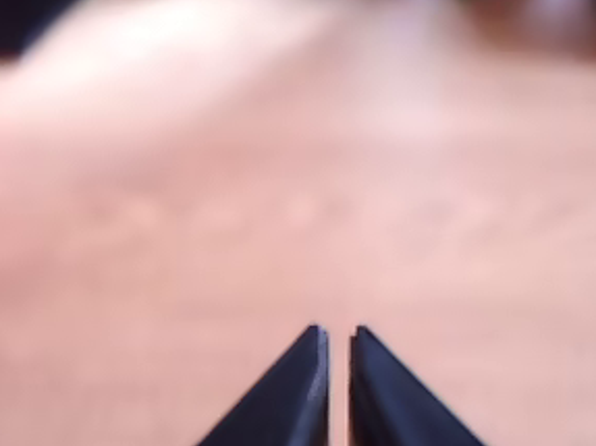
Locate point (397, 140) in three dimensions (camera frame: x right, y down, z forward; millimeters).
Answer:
(43, -36, 401)

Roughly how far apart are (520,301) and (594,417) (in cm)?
5.1

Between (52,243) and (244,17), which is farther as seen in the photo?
(244,17)

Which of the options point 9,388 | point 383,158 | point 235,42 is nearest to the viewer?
point 9,388

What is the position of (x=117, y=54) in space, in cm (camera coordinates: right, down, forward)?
(-9.4, -8.8, 48.9)

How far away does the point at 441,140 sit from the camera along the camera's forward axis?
1.305ft

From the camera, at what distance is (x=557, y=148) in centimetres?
38.5

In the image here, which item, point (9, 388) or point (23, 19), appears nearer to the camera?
point (9, 388)

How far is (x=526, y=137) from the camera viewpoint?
15.47 inches

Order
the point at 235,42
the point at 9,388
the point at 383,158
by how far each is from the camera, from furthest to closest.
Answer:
the point at 235,42 → the point at 383,158 → the point at 9,388

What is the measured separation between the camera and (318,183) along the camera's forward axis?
383mm

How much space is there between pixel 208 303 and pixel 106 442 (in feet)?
0.205

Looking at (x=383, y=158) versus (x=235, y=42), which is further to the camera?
(x=235, y=42)

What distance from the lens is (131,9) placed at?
1.739ft

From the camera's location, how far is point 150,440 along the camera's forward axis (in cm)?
29.2

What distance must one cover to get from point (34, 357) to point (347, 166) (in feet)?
0.474

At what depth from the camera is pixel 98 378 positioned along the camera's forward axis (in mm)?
314

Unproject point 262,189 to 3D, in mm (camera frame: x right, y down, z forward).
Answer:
(-14, -14, 383)

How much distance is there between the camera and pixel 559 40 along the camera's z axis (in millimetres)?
454

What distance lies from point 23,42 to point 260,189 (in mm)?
192

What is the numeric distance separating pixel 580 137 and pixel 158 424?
20.9 cm

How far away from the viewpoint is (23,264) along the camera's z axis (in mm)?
362

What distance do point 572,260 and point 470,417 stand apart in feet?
0.261
